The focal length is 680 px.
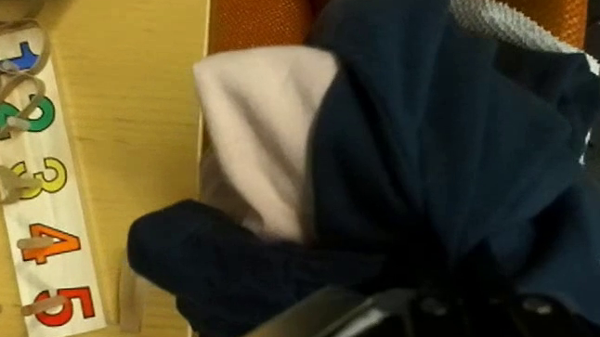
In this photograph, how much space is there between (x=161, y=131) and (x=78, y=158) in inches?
2.45

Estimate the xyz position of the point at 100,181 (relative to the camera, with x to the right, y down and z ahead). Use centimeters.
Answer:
(-14.2, 1.0, 49.6)

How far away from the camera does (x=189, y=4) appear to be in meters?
0.503

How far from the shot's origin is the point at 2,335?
1.602 ft

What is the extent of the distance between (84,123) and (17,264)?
0.359ft

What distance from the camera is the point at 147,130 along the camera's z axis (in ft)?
1.630

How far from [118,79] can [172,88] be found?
3.9 centimetres

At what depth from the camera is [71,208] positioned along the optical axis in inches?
19.19

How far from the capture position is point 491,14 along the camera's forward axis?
46.6 cm

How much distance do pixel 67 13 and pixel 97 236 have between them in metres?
0.162

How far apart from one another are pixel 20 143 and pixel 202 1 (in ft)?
0.535

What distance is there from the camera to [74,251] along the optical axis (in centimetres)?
48.5

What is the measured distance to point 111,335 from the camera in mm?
484

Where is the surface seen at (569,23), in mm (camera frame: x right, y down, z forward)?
(176, -94, 442)

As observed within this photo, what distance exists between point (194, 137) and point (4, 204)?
140 millimetres

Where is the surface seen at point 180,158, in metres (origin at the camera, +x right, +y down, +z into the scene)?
(-0.085, -0.007, 0.493)

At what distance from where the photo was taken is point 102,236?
1.610 feet

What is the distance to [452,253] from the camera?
14.5cm
